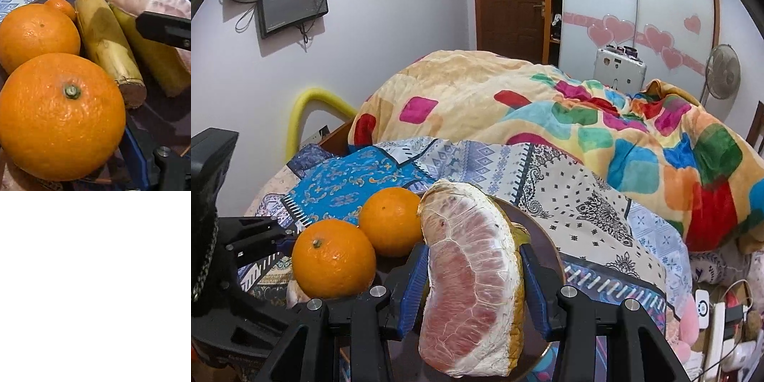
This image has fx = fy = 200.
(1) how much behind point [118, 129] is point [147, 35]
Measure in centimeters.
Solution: 3.2 centimeters
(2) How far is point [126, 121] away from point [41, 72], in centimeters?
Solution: 5.2 centimeters
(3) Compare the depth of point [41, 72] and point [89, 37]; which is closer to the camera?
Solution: point [41, 72]
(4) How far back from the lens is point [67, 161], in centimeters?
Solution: 8.0 centimeters
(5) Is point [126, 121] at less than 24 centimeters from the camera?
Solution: yes
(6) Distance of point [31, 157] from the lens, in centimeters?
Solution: 7.9 centimeters
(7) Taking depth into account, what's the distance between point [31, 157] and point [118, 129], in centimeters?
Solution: 4.1 centimeters
